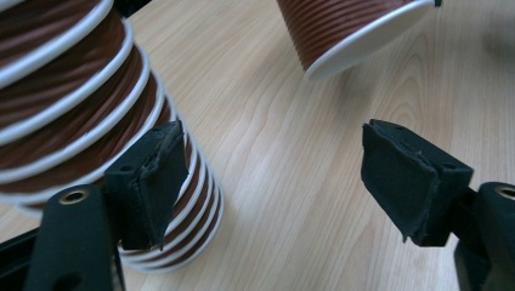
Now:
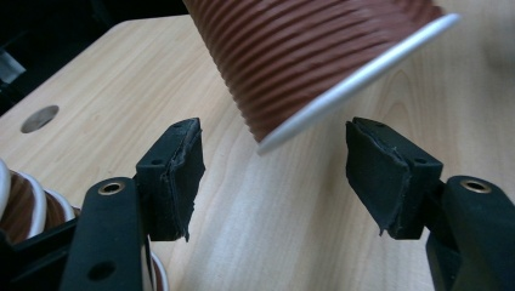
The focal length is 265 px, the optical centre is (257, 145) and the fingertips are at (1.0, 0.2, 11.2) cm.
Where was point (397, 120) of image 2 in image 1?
[408, 91]
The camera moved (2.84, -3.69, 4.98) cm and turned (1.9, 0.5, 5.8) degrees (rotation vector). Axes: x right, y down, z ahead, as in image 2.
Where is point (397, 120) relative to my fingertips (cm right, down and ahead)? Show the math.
Same point in image 1: (408, 91)
Lens distortion: small
Without the rotation = (408, 91) rotated by (-1.9, -0.5, -5.8) degrees = (398, 86)
Parallax in y = 86 − 120 = -34 px
Pixels from centre = 86 − 145 = -59 px
Depth = (focal length × move down − pixels from centre × move ahead) ÷ parallax = (265 × (-3.69) − (-59) × 4.98) ÷ (-34) = (-977.85 − (-293.82)) ÷ (-34) = -684.03 ÷ (-34) = 20.1 cm
Right of the camera = (x − centre x) × depth ÷ focal length = (397 − 257) × 20.1 ÷ 265 = 10.6 cm
Down from the camera = (y − centre y) × depth ÷ focal length = (120 − 145) × 20.1 ÷ 265 = -1.9 cm
Offset = (right, down, depth) − fingertips = (10.6, -1.9, 20.1) − (1.0, 0.2, 11.2) = (9.6, -2.1, 8.9) cm
Between the fingers? no
